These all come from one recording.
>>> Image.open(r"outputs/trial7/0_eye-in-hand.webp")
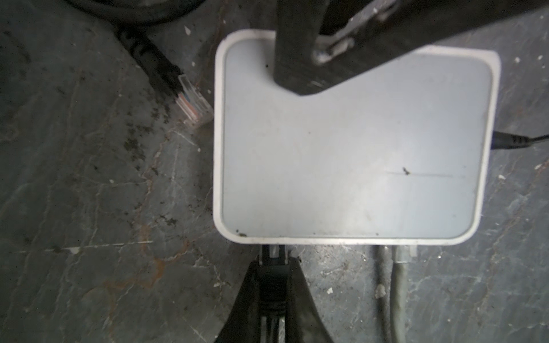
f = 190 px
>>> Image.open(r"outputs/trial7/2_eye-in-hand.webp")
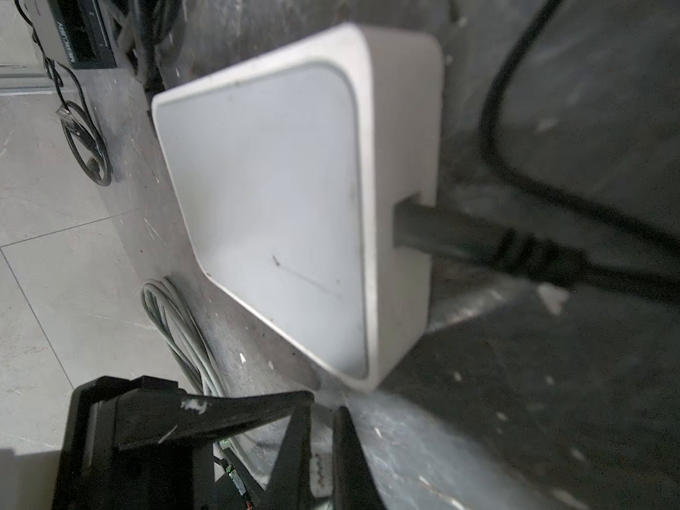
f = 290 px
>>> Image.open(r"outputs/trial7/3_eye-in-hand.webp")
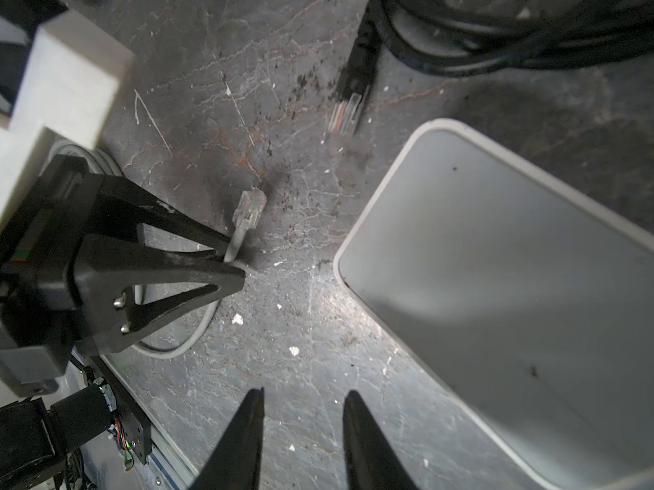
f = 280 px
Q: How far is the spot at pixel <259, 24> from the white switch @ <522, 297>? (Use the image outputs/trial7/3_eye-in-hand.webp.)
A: About 6.5 inches
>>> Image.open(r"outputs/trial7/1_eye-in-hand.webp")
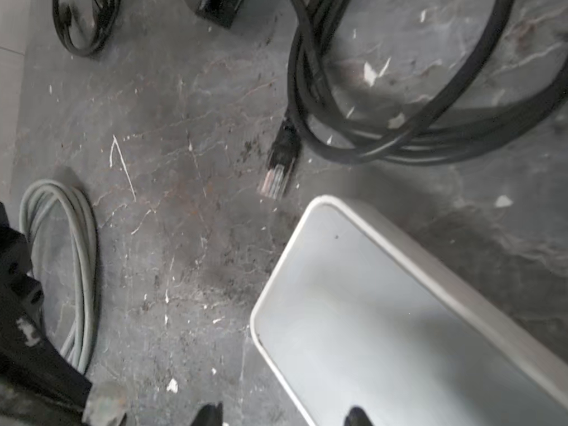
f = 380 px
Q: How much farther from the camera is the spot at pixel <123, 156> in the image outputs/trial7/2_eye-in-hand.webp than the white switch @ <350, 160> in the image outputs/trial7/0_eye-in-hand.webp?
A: 7.2 inches
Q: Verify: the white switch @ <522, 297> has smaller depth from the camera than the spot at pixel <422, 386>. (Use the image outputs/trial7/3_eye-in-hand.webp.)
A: Yes
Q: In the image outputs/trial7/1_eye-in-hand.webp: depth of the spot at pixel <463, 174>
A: About 5.0 inches
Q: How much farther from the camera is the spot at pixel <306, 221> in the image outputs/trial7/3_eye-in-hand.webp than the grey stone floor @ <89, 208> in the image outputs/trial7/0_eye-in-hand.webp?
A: 2.3 inches
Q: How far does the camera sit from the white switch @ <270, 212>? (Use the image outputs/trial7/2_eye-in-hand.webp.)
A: About 2.7 inches
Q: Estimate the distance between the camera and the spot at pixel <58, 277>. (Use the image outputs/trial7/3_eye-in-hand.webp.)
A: About 3.8 inches
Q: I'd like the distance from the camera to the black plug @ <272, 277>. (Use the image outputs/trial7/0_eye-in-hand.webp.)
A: About 3.2 inches
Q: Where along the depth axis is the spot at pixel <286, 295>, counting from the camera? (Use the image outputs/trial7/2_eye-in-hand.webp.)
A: About 3.1 inches
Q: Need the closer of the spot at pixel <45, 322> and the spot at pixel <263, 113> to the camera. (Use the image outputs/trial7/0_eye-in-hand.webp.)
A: The spot at pixel <263, 113>
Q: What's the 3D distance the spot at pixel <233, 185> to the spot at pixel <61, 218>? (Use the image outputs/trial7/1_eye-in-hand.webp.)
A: About 10.8 inches
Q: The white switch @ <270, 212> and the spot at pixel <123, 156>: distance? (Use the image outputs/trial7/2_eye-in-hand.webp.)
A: About 11.0 inches
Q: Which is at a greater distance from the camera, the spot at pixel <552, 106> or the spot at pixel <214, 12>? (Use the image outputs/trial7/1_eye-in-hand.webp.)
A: The spot at pixel <214, 12>
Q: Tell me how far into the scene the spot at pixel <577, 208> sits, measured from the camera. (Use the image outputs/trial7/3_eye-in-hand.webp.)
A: About 3.0 inches
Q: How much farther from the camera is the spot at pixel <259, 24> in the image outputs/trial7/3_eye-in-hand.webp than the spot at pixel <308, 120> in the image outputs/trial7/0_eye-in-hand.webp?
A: 2.6 inches
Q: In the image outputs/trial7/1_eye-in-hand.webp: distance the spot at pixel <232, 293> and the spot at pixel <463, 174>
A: About 5.1 inches
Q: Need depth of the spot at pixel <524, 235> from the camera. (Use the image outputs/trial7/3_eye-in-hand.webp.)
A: About 3.3 inches
